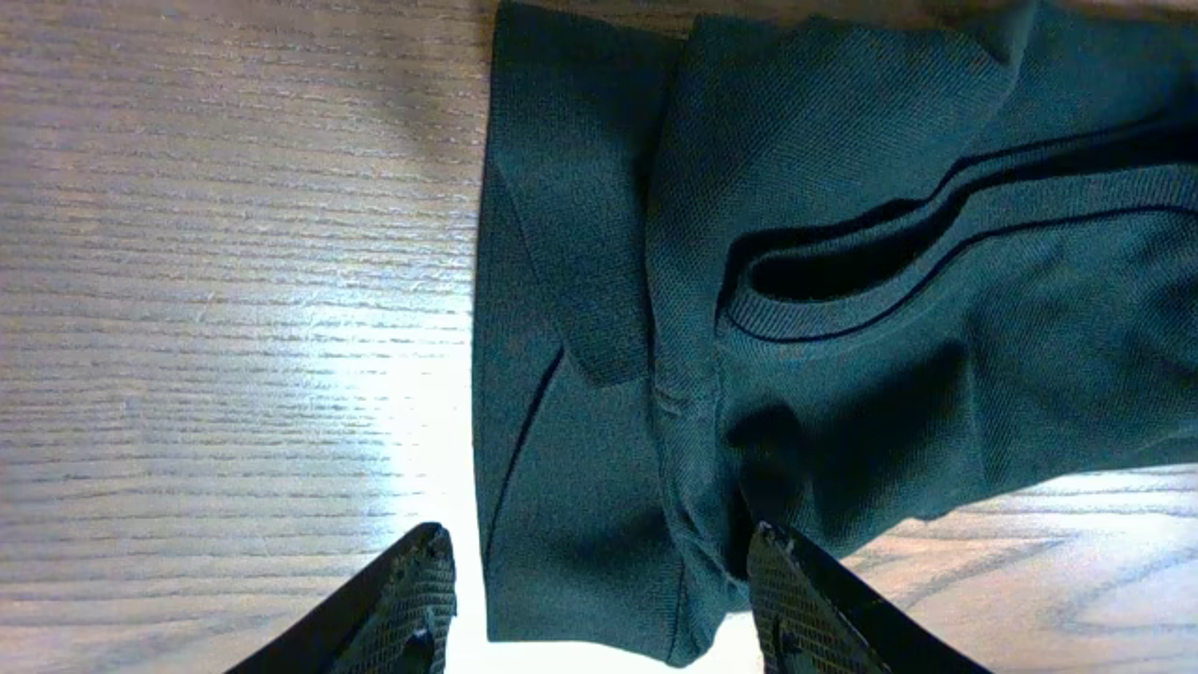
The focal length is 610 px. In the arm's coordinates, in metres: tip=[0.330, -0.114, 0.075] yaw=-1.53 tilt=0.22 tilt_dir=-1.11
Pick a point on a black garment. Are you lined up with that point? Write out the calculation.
Black garment: at (837, 231)
Spot straight below the gripper: (543, 359)
Error right in the image ≈ 0.076 m
Error up in the image ≈ 0.036 m
Image right, in the arm's axes = (cos(yaw), sin(yaw)) = (cos(-1.53), sin(-1.53)) = (0.041, -0.999)
Image up, in the arm's axes = (-sin(yaw), cos(yaw)) = (0.999, 0.041)
Move = error right × image right + error up × image up = 0.076 × (0.041, -0.999) + 0.036 × (0.999, 0.041) = (0.039, -0.074) m
New position = tip + move = (0.330, -0.114) + (0.039, -0.074) = (0.369, -0.188) m
Length of the move = √(0.039² + (-0.074)²) = 0.084 m
Lined up (within 0.02 m)? 0.084 ≥ 0.02, so no
